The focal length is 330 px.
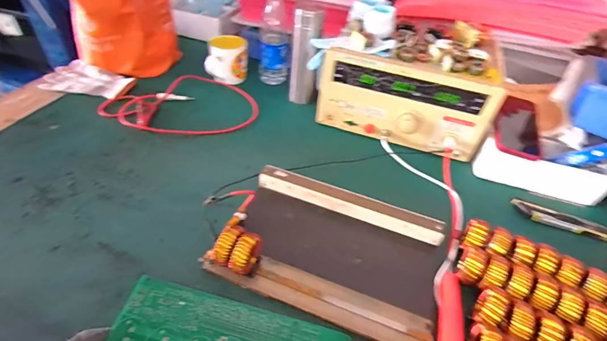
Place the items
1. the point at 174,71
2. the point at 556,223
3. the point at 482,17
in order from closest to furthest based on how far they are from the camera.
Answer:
1. the point at 556,223
2. the point at 482,17
3. the point at 174,71

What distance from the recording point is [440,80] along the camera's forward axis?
57.0cm

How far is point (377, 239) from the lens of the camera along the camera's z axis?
495mm

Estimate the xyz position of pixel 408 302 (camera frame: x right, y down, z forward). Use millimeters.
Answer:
(137, 173, 428)

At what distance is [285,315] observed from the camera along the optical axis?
1.294ft

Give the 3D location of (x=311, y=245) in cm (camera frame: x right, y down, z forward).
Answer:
(1.2, 10.9, 47.7)

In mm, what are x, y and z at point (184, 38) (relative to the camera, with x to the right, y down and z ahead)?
(-331, -368, 916)

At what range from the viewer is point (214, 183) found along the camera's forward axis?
1.704ft

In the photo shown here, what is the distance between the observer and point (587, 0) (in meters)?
0.67

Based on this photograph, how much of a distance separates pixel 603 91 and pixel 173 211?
69.8cm

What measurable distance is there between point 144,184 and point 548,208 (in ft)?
2.24

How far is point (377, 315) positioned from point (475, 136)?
0.39m

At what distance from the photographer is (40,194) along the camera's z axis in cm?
49.4

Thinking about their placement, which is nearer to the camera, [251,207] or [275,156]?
[251,207]

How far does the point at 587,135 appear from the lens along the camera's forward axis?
0.58 metres

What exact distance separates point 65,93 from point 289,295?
0.63 m

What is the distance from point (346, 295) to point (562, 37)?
2.320 feet

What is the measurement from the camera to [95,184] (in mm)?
522

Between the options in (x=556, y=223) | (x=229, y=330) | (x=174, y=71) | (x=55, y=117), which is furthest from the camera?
(x=174, y=71)

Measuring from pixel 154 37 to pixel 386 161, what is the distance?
1.897 feet

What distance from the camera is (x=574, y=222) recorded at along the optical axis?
21.82 inches

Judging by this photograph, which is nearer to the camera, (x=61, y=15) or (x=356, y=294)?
(x=356, y=294)
